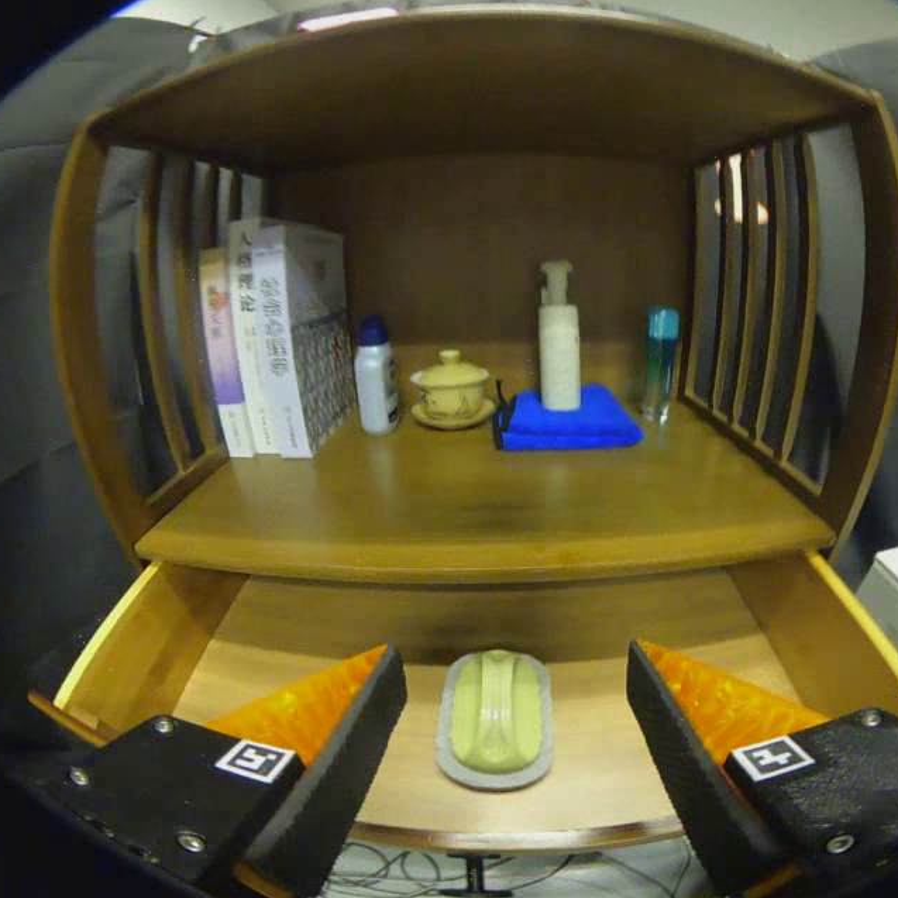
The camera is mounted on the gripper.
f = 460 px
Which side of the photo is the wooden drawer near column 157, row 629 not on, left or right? right
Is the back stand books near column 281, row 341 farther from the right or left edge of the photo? right
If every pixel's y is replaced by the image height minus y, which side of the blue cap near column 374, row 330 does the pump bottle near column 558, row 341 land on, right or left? right
